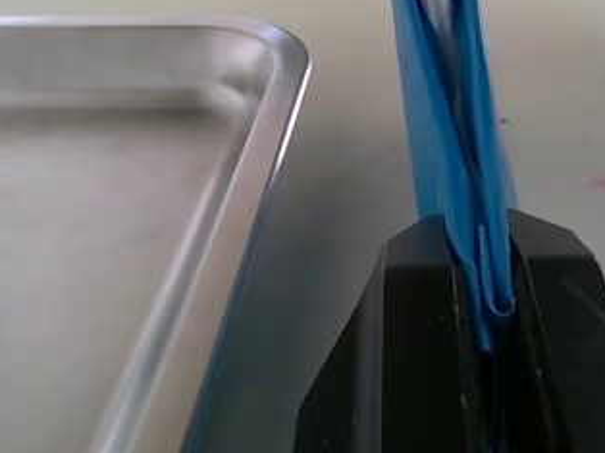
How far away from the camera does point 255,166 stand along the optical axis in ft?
0.650

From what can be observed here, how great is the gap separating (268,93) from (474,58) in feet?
0.450

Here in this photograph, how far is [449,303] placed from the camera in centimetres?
7.0

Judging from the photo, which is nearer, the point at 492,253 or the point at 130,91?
the point at 492,253

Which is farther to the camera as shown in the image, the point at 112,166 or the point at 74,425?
the point at 112,166

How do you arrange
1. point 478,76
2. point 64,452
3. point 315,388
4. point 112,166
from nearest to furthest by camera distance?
point 315,388, point 478,76, point 64,452, point 112,166

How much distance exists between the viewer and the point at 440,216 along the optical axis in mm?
85

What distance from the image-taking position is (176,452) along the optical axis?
13.7 centimetres

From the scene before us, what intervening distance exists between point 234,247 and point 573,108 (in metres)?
0.151

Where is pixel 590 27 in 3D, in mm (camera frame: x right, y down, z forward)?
(125, -86, 311)

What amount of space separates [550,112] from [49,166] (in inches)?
6.87

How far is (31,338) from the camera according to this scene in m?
0.204

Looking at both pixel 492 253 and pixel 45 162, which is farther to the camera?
pixel 45 162

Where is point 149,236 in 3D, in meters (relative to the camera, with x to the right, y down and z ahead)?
(-0.044, 0.002, 0.231)

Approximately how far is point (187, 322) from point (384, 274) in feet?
0.293

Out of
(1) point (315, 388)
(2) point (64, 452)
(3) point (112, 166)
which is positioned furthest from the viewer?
(3) point (112, 166)

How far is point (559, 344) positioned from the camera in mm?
65

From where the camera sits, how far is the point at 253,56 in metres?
0.261

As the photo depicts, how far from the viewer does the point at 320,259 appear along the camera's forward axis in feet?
0.675

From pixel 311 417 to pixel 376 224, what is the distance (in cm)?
15.0

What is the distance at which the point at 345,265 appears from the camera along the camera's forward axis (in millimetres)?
203

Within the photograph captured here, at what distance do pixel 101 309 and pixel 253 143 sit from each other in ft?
0.193

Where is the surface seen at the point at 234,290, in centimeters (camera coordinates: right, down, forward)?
(-1.4, 1.3, 16.5)
